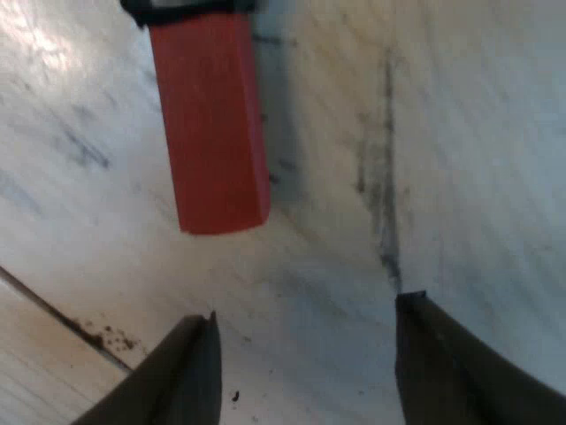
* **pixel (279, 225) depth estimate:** 6.1 inches
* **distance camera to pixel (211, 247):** 6.1 inches
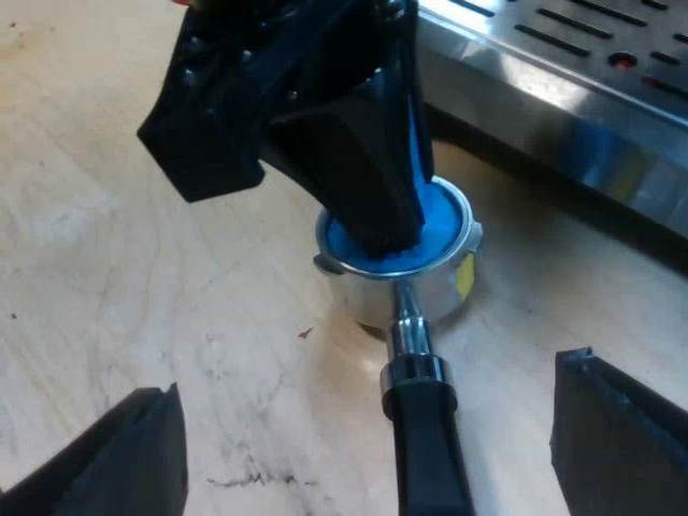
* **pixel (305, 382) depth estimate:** 10.1 inches
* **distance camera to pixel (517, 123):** 10.9 inches
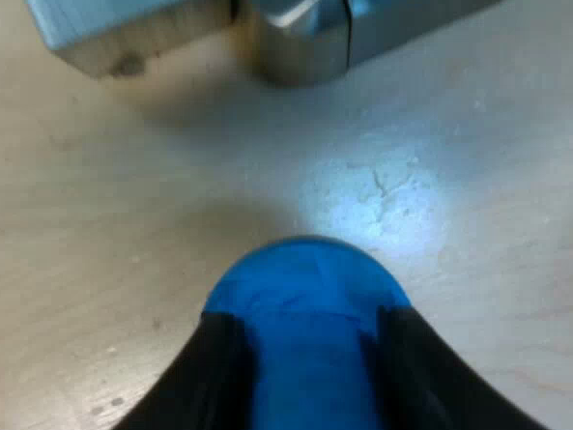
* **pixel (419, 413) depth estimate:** 3.5 inches
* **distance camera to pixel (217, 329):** 4.2 inches
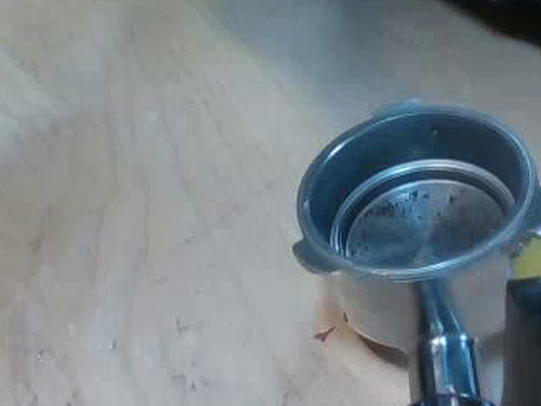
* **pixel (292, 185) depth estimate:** 12.4 inches
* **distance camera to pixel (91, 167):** 13.1 inches
